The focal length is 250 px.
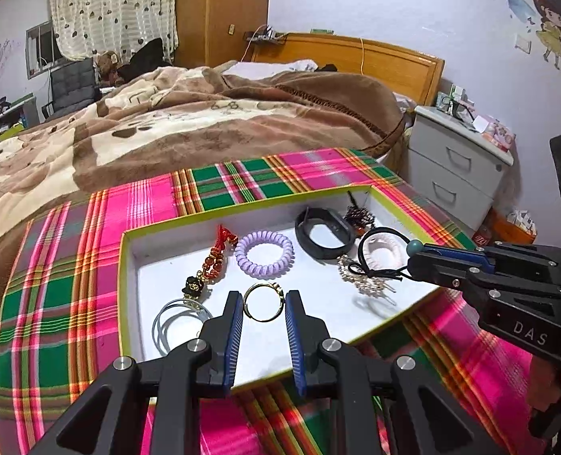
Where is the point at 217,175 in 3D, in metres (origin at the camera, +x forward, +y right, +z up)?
(0.330, -0.087, 0.072)

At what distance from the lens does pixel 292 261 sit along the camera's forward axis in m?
0.22

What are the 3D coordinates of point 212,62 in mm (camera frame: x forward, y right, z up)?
(1536, -497, 1284)

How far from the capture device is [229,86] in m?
1.10

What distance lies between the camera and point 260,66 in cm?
134.4

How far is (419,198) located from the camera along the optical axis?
0.34m

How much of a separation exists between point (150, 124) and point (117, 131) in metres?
0.11

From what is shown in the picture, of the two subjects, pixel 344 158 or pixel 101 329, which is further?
pixel 344 158

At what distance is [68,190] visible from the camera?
376 mm

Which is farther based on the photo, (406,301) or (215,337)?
(406,301)

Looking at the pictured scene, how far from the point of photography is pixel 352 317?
0.18m

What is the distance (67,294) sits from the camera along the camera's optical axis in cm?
16.1

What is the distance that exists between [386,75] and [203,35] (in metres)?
1.37

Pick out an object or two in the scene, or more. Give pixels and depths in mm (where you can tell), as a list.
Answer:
- grey nightstand (457, 163): 677 mm
- pearl clip (368, 283): 209 mm
- brown blanket (228, 123): 660 mm
- yellow-rimmed white tray (122, 315): 133 mm
- black band (324, 233)
- purple coil tie (264, 254)

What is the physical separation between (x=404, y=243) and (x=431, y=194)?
706mm

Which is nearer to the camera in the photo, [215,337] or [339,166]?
[215,337]

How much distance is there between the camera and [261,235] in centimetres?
23.6

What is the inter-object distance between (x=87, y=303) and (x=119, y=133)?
61.1 centimetres
